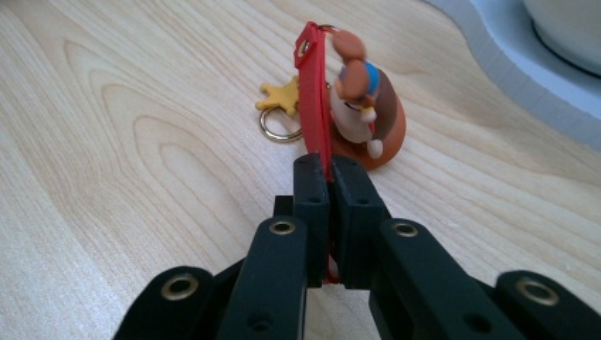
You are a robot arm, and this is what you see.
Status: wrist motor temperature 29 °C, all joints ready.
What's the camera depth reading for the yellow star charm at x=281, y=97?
about 15.0 cm
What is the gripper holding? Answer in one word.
Keychain
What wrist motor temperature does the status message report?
29 °C
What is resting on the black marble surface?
The surface is not black marble but pale wood grain, and a small brown figurine is resting on it.
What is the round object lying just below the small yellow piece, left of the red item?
It is a metal ring.
